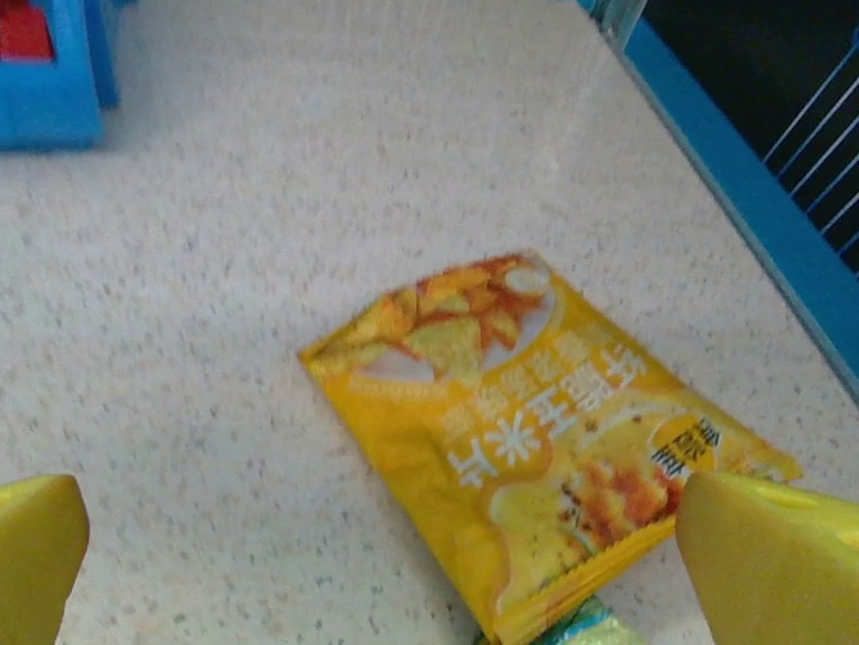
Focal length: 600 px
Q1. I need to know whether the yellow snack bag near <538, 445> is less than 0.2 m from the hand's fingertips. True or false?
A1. true

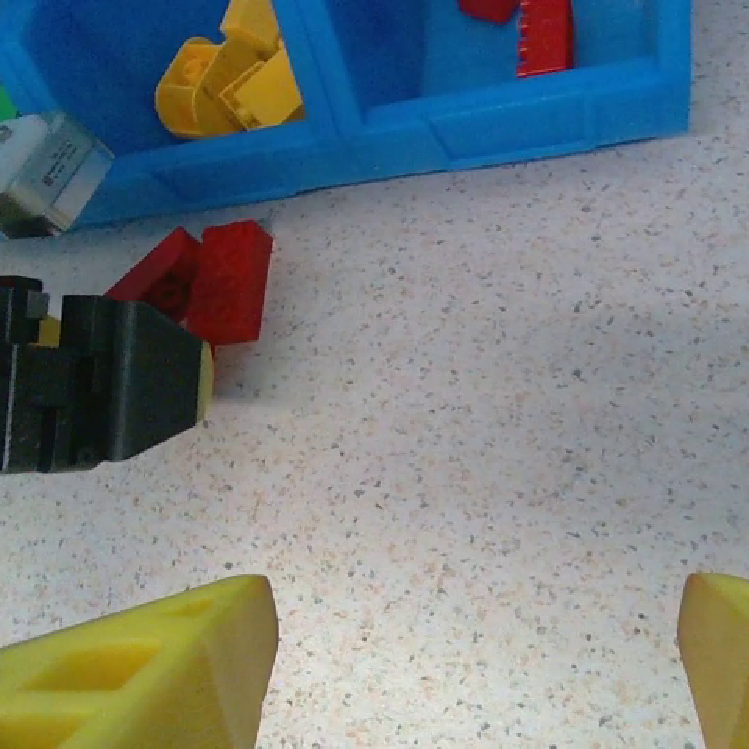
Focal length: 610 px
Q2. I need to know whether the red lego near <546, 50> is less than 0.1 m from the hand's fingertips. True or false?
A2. false

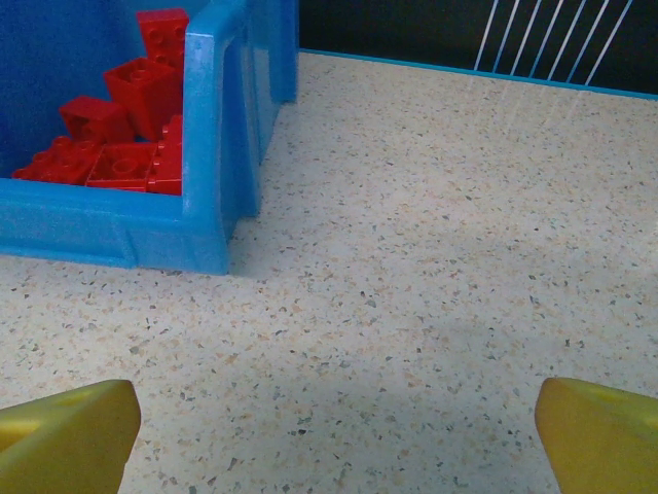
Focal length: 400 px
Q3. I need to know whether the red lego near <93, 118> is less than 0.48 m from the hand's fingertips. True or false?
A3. true

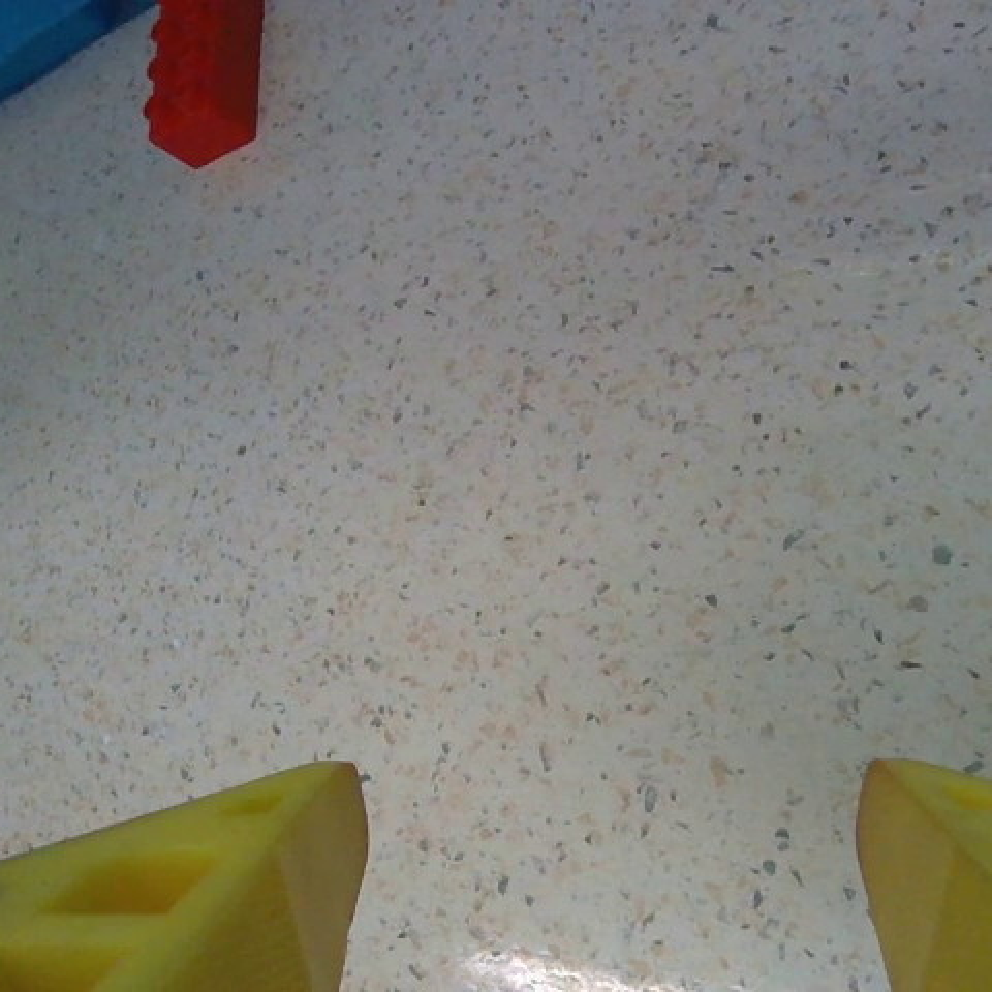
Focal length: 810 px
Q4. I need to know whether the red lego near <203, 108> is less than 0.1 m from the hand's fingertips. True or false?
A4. false

